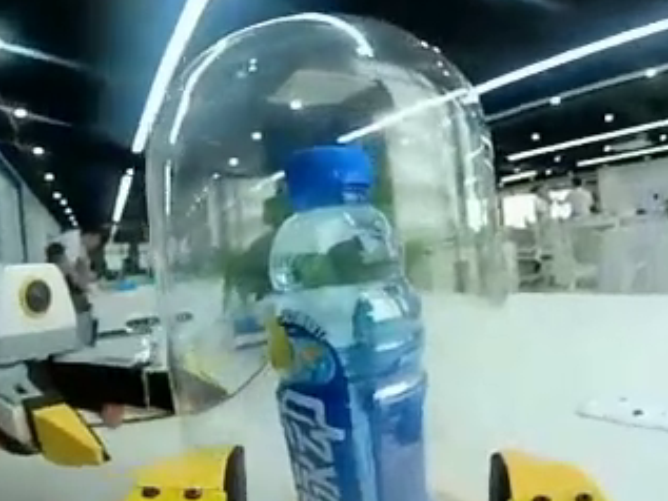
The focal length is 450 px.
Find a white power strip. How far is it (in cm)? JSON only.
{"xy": [631, 413], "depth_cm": 33.9}
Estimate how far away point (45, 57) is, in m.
2.819
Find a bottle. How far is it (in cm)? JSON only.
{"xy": [344, 342], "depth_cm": 16.7}
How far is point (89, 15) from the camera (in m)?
2.534
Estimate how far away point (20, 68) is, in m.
2.832
